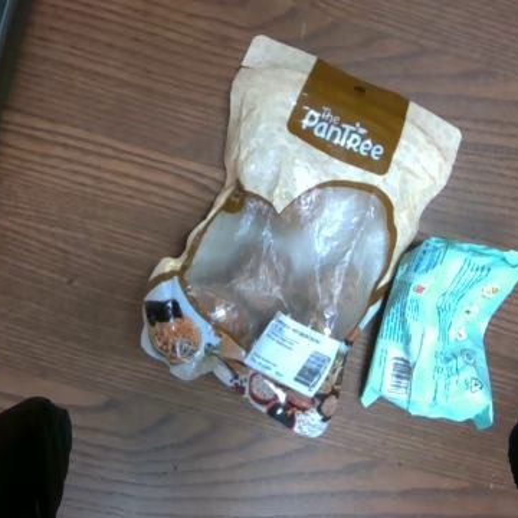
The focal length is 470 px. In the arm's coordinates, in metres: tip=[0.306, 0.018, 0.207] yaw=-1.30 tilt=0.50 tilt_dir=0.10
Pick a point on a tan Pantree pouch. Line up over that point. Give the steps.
Tan Pantree pouch: at (261, 302)
Where the gripper would land: (254, 328)
Offset right in the picture ≈ 0.003 m
Offset up in the picture ≈ 0.016 m
Picture right, in the arm's axes = (cos(yaw), sin(yaw)) = (cos(-1.30), sin(-1.30)) = (0.267, -0.964)
Picture up, in the arm's axes = (-sin(yaw), cos(yaw)) = (0.964, 0.267)
Move = offset right * picture right + offset up * picture up = 0.003 * (0.267, -0.964) + 0.016 * (0.964, 0.267) = (0.016, 0.001) m
New position = tip + move = (0.306, 0.018) + (0.016, 0.001) = (0.322, 0.019) m
Distance to move = sqrt(0.016^2 + 0.001^2) = 0.016 m
Lined up before moving (within 0.02 m)? 0.016 < 0.02, so yes
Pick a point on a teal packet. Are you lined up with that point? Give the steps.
Teal packet: at (455, 281)
Where the gripper would land: (254, 328)
Offset right in the picture ≈ 0.123 m
Offset up in the picture ≈ 0.030 m
Picture right, in the arm's axes = (cos(yaw), sin(yaw)) = (cos(-1.30), sin(-1.30)) = (0.267, -0.964)
Picture up, in the arm's axes = (-sin(yaw), cos(yaw)) = (0.964, 0.267)
Move = offset right * picture right + offset up * picture up = 0.123 * (0.267, -0.964) + 0.030 * (0.964, 0.267) = (0.062, -0.111) m
New position = tip + move = (0.306, 0.018) + (0.062, -0.111) = (0.368, -0.093) m
Distance to move = sqrt(0.062^2 + (-0.111)^2) = 0.127 m
Lined up (within 0.02 m)? 0.127 >= 0.02, so no
